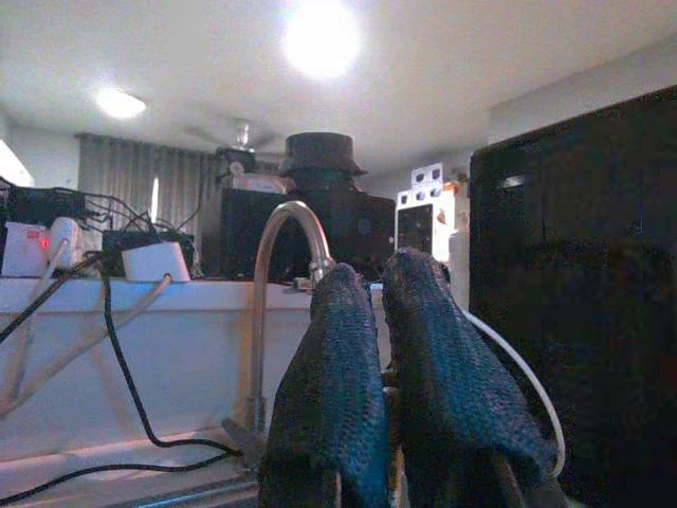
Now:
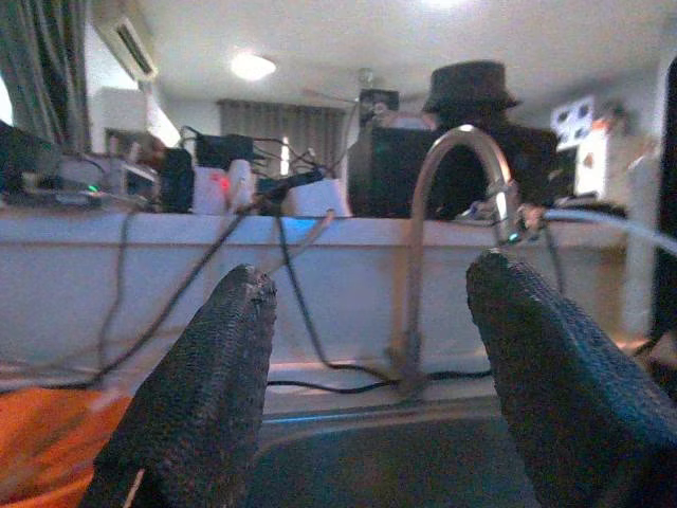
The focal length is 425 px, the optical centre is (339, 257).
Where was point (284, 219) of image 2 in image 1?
[113, 284]
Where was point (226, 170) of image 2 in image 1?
[48, 228]
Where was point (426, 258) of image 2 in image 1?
[270, 322]
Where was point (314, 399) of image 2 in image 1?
[146, 482]
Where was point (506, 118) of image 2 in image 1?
[353, 185]
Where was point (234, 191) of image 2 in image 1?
[54, 251]
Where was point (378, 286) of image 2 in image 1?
[220, 351]
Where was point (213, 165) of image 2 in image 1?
[32, 221]
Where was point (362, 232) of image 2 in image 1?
[202, 296]
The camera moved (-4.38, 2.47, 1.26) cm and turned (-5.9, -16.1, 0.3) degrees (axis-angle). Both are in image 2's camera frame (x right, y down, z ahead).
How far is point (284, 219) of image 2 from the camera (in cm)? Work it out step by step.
In image 1: (113, 284)
Lens distortion: small
With the camera's turn undone = (113, 284) rotated by (5.9, 16.1, -0.3) degrees = (250, 240)
Disparity in x = 250 - 284 = -34 px
Pixels from centre = 250 - 339 = -89 px
Depth = (focal length * move right - pixels from centre * move ahead) / disparity = (425 * (-4.38) - (-89) * 1.26) / (-34) = (-1861.5 - (-112.14)) / (-34) = -1749.36 / (-34) = 51.5 cm
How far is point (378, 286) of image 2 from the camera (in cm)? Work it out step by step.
In image 1: (220, 351)
Lens distortion: small
With the camera's turn undone = (220, 351) rotated by (5.9, 16.1, -0.3) degrees = (344, 303)
Disparity in x = 344 - 378 = -34 px
Pixels from centre = 344 - 339 = 5 px
Depth = (focal length * move right - pixels from centre * move ahead) / disparity = (425 * (-4.38) - 5 * 1.26) / (-34) = (-1861.5 - 6.3) / (-34) = -1867.8 / (-34) = 54.9 cm
